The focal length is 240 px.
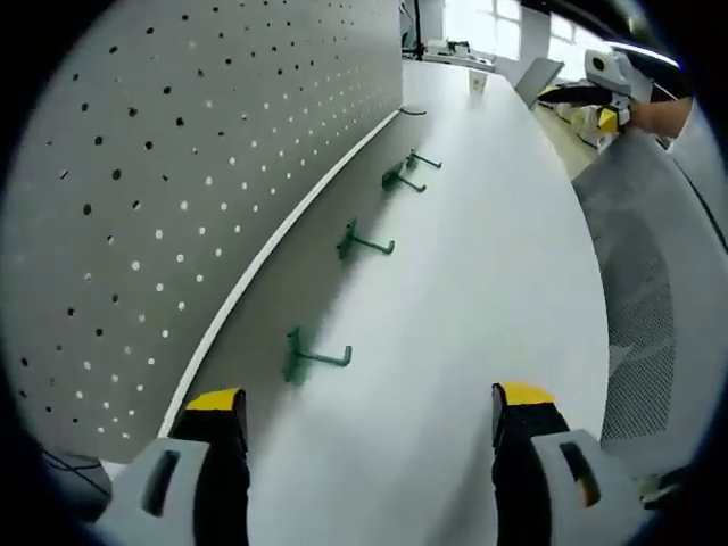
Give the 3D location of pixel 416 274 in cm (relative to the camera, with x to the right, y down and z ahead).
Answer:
(4.1, -0.3, 19.9)

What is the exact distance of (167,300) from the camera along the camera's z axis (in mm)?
126

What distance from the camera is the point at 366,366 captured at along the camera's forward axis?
0.526 feet

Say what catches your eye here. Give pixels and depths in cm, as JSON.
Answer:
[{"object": "matte grey perforated mounting plate", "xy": [182, 148], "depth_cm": 10.1}, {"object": "smooth white tabletop", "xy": [489, 284], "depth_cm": 18.8}]

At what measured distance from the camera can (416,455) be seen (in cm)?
12.3

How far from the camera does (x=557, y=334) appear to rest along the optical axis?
155 millimetres

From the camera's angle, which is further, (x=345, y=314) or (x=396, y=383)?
(x=345, y=314)

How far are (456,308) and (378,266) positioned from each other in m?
0.07

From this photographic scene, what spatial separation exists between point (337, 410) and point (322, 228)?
0.559 feet

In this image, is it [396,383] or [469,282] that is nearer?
[396,383]

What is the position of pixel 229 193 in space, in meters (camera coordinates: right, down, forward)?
(-0.107, -0.065, 0.156)

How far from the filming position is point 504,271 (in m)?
0.19

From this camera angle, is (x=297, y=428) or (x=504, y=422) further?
(x=297, y=428)

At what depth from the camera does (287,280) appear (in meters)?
0.21

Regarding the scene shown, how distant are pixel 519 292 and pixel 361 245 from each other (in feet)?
0.49

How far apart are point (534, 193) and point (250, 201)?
33.8 cm

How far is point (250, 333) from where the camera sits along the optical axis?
0.588 feet

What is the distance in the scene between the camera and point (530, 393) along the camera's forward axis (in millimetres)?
78
